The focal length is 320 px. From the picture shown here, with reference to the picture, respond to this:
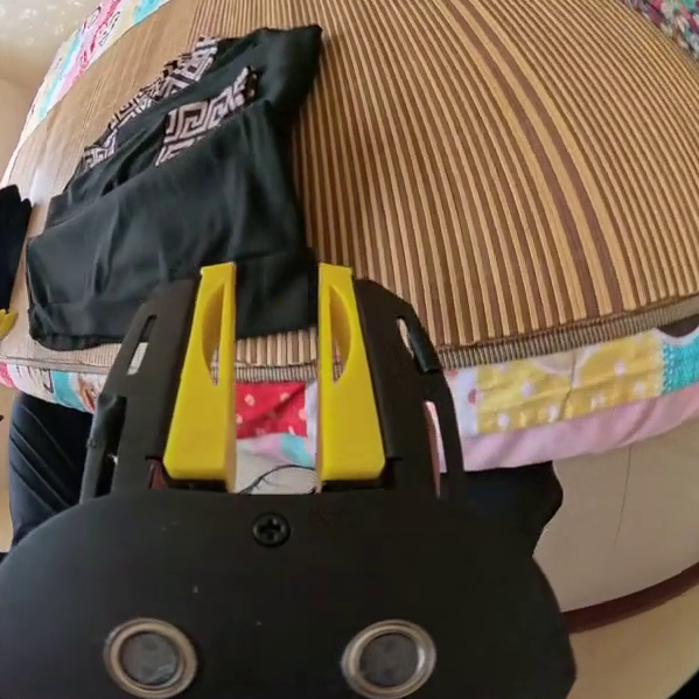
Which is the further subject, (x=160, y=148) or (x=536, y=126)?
(x=160, y=148)

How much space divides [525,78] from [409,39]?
12.2 cm

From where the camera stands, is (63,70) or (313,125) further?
(63,70)

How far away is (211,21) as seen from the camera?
0.330 metres

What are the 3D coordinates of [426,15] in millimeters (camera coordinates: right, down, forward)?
(103, -318, 214)

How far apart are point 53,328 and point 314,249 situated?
1.380 feet

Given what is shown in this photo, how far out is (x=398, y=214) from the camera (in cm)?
22.3

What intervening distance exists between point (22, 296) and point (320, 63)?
2.506 ft

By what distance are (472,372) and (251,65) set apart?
377 mm

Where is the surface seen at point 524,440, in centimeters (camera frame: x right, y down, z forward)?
(11.7, 6.3, 20.5)

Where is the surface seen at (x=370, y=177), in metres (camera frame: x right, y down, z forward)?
(0.021, -0.131, 0.232)

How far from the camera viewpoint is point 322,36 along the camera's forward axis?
25.4cm

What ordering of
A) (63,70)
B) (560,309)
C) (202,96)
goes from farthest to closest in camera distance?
(63,70), (202,96), (560,309)

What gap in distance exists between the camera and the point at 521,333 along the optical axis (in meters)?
0.195

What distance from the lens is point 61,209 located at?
38.4 cm

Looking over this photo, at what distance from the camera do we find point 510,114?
0.196 metres

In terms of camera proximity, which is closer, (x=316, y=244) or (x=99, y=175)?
(x=316, y=244)

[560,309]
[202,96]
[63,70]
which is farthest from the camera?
[63,70]

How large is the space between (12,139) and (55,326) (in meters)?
2.001

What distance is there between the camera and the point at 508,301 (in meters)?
0.198

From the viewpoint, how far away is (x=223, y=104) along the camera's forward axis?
27.0 cm

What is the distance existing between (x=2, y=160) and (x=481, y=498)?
7.980 feet

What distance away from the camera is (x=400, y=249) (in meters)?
0.222
